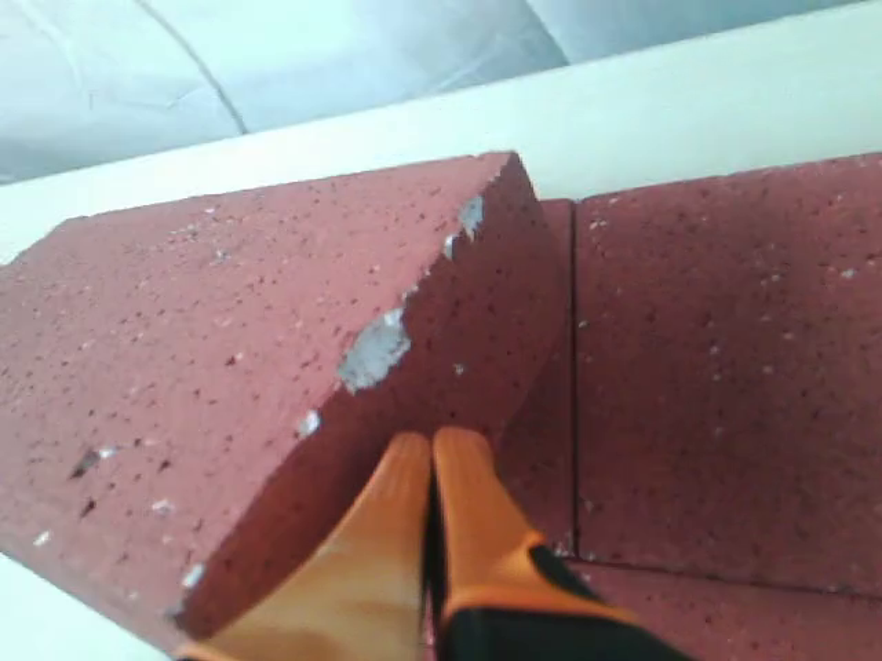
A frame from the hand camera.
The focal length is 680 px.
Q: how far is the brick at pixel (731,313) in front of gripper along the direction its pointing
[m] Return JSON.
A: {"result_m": 0.079}
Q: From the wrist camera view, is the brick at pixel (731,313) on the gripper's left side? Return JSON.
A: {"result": false}
